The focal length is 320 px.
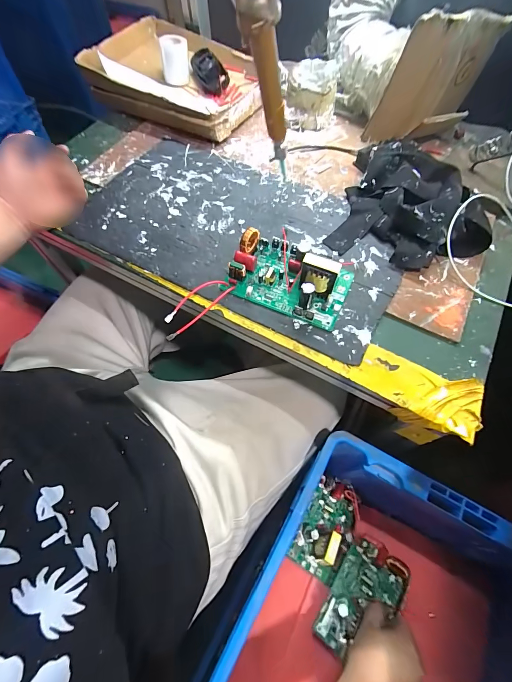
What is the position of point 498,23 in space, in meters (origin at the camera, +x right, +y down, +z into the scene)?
(0.339, -0.444, 0.423)

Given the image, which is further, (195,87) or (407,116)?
(195,87)

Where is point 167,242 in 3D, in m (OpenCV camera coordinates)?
(-0.124, -0.139, 0.445)

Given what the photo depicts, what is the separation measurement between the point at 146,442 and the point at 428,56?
602mm

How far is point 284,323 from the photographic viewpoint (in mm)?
387

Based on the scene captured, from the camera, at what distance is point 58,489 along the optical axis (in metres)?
0.23

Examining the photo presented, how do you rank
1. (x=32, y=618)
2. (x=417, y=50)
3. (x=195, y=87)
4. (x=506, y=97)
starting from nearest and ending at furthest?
1. (x=32, y=618)
2. (x=417, y=50)
3. (x=506, y=97)
4. (x=195, y=87)

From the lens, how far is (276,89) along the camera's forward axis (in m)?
0.33

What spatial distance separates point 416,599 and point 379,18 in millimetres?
933

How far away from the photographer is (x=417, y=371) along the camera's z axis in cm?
35.9

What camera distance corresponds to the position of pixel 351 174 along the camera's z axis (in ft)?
1.67

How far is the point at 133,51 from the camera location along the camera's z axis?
60.4cm

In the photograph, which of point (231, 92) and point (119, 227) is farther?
point (231, 92)

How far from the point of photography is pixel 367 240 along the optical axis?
43.6 centimetres

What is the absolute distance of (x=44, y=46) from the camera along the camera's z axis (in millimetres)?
570

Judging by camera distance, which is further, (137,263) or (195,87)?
(195,87)

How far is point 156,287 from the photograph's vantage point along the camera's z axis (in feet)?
1.43

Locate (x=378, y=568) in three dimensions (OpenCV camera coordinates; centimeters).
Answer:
(19.8, 36.7, 52.5)

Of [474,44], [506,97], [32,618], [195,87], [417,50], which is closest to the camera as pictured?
[32,618]

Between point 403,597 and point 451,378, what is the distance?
384 millimetres

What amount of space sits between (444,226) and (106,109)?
650 millimetres

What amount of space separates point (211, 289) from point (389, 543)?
531 millimetres

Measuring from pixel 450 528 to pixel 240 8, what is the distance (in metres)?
0.69
